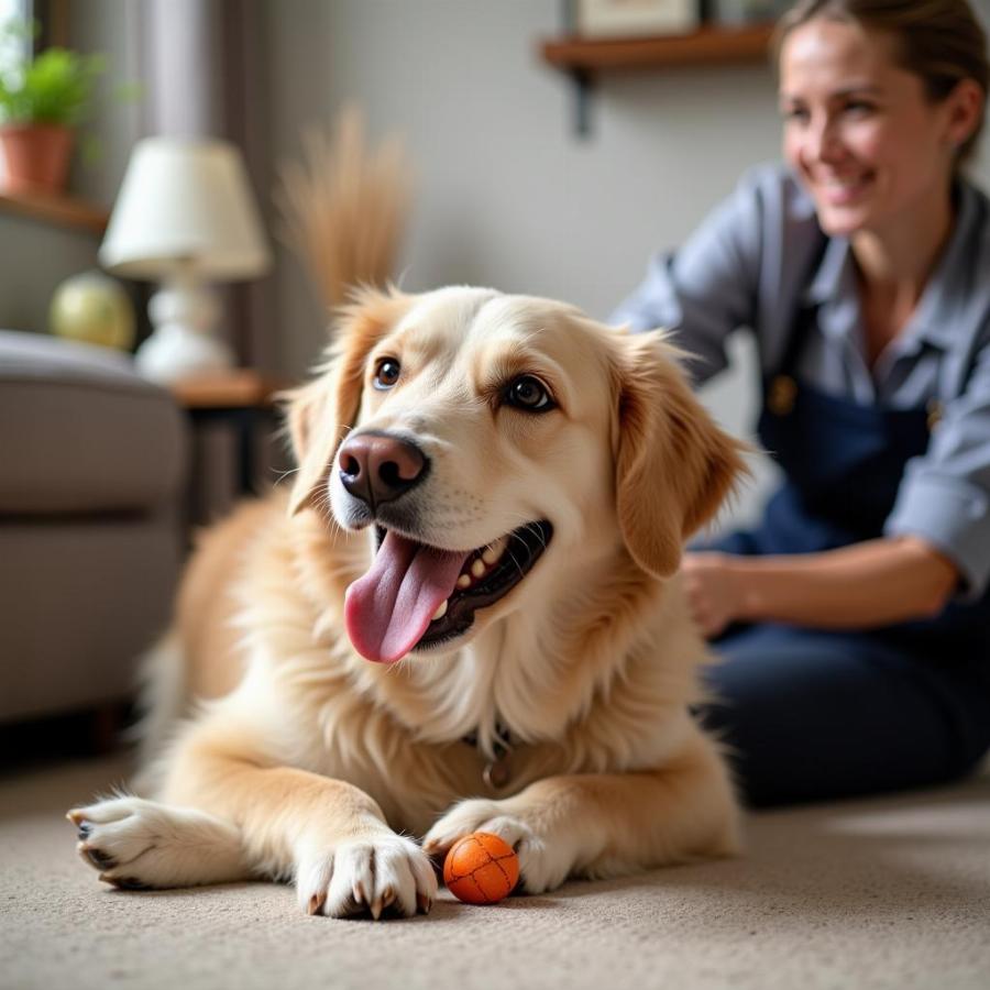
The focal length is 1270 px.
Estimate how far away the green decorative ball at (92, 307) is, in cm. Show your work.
Edges: (48, 313), (135, 313)
Actual size: about 23.7 cm
Apparent size = 135 - 48 = 87 px
Distance = focal length * actual size / apparent size = 1270 * 23.7 / 87 = 346.0 cm
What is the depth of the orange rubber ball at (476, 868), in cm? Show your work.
Edges: (442, 868), (519, 868)
Actual size: about 7.6 cm
Apparent size = 519 - 442 = 77 px
Distance = focal length * actual size / apparent size = 1270 * 7.6 / 77 = 125.4 cm
